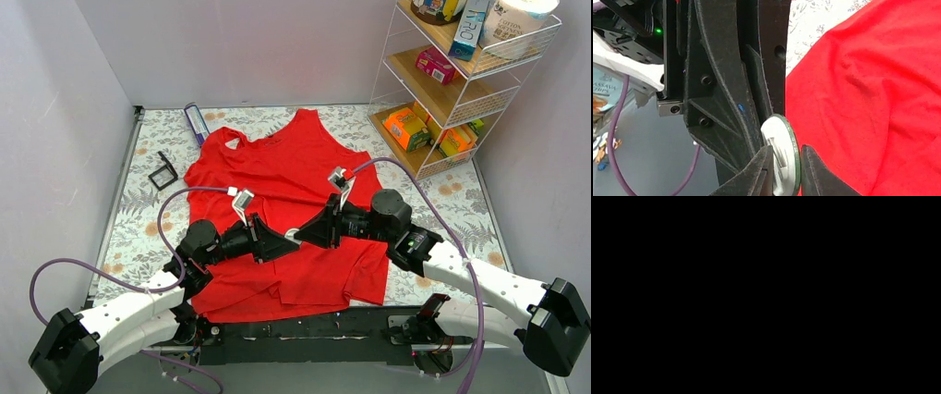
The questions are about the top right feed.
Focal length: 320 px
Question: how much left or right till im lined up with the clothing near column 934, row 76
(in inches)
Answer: right 6.5 in

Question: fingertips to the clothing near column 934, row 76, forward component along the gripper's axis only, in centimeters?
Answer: 17.9 cm

